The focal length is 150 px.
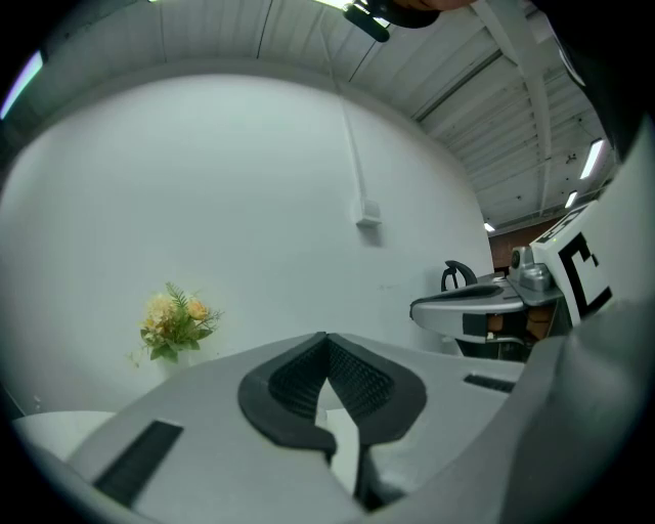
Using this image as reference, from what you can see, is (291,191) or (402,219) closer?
(291,191)

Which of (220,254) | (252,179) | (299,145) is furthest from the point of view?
(299,145)

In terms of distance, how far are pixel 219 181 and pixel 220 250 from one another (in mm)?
206

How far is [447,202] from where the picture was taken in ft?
2.941

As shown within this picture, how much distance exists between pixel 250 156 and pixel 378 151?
1.967 feet

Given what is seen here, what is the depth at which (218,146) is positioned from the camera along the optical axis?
36.7 centimetres

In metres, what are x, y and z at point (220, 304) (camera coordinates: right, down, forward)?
(-0.259, 0.106, 0.320)

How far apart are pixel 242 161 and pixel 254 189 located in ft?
0.386

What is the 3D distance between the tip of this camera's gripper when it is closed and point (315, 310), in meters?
0.317

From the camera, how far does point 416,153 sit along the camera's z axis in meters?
0.853

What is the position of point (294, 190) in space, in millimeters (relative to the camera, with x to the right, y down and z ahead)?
(-104, -215, 447)

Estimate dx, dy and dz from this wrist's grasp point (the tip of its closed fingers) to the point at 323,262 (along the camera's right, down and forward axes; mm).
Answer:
(-20, -48, 335)

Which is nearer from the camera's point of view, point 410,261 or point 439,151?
point 410,261

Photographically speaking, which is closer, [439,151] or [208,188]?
[208,188]

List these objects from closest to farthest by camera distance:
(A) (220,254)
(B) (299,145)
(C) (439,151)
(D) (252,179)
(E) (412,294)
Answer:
(A) (220,254)
(D) (252,179)
(B) (299,145)
(E) (412,294)
(C) (439,151)

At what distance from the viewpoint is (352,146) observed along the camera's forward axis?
0.589 metres

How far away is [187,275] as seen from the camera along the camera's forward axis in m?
0.298

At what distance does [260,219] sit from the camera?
392 millimetres

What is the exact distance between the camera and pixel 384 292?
0.517 m

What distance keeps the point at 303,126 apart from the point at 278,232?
1.595 ft

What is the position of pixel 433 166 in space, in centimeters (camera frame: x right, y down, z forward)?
(80.3, -72.0, 93.4)

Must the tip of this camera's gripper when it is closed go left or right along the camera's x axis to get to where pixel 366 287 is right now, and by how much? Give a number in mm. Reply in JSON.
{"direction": "right", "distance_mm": 119}

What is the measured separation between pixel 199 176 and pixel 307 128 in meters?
0.453

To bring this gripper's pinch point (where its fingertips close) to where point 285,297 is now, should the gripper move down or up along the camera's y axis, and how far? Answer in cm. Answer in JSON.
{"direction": "down", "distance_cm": 4.2}

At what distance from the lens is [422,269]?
2.057 ft

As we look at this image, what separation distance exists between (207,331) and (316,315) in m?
0.268

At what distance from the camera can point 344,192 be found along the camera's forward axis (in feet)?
1.707
